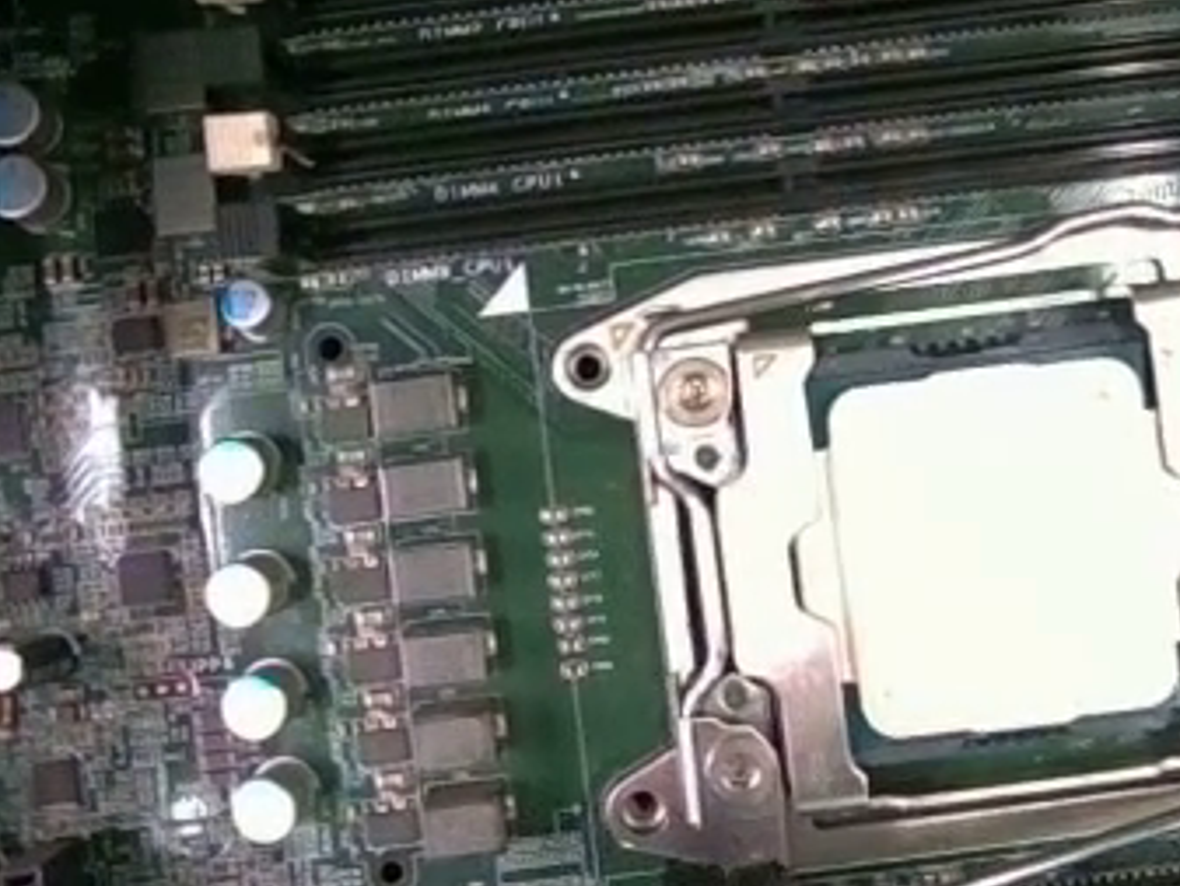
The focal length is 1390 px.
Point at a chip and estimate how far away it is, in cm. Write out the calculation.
Position in the image: (421, 404)
Edge pixels: (374, 410), (460, 399)
Span in the image = √((460 - 374)² + (410 - 399)²) = 87 px
True span ≈ 1.1 cm
Distance from the camera = focal length · true span / span in the image = 1390 · 1.1 / 87 = 17.6 cm
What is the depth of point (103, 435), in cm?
17.5
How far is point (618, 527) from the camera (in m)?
0.17
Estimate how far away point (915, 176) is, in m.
0.17
